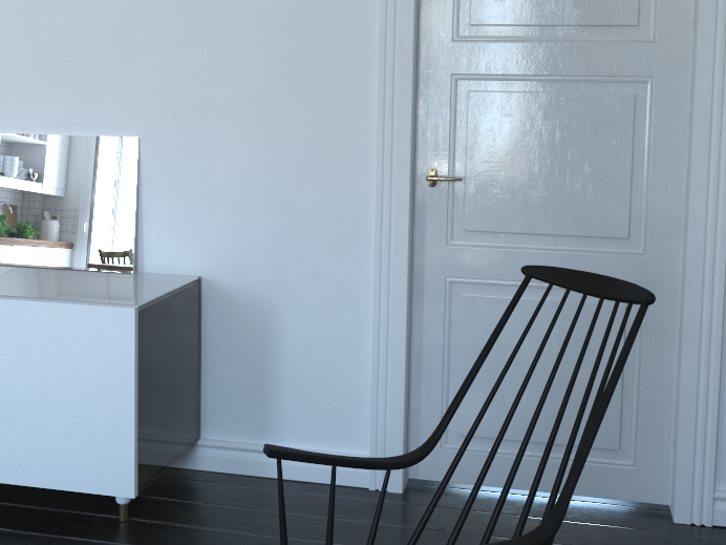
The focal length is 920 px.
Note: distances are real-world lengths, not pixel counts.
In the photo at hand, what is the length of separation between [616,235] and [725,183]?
1.29ft

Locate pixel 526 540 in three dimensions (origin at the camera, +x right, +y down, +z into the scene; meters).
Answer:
(0.30, 0.49, 1.77)

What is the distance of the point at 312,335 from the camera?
3390 millimetres

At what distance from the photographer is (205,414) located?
3.53 meters

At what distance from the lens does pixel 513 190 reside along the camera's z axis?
10.5 ft

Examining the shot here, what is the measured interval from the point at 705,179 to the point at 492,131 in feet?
2.34

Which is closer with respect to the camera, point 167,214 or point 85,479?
point 85,479

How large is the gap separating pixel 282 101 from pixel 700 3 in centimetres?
144

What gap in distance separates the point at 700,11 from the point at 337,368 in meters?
1.74

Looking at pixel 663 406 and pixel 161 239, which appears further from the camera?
pixel 161 239

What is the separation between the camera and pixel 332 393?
341cm

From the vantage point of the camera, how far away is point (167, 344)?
9.66 meters

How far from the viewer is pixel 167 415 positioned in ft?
31.4

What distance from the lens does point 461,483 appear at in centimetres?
342

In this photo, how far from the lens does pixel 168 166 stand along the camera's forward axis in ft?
11.1

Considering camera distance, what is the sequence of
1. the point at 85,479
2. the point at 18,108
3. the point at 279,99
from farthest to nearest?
the point at 18,108
the point at 279,99
the point at 85,479

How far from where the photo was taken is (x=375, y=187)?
325 centimetres

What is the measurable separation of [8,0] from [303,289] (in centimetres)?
157

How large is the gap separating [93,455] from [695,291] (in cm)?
202

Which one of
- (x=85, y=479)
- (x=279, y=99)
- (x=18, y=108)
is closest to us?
(x=85, y=479)

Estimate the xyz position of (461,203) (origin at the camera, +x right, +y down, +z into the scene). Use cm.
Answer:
(35, -25, 326)

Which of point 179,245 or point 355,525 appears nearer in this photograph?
point 355,525

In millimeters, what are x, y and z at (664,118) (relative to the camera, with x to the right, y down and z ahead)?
(1010, -516, 3061)
